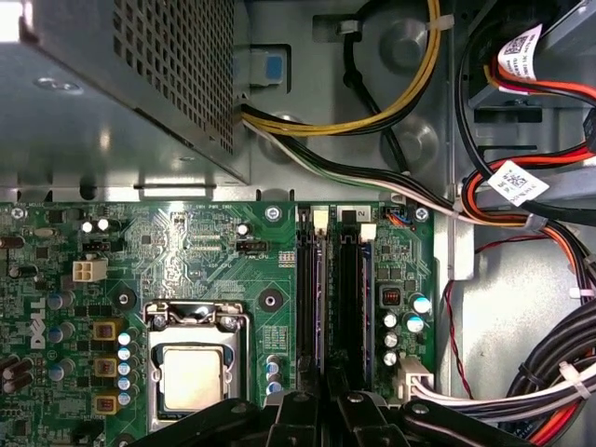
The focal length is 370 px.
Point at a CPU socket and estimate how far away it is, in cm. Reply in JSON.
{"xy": [193, 372], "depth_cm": 17.9}
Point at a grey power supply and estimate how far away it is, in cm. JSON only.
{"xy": [130, 84], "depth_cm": 6.9}
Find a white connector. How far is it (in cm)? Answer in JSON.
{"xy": [415, 376], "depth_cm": 15.7}
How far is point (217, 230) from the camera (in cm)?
18.5
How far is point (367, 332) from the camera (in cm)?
15.8
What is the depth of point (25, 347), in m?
0.19
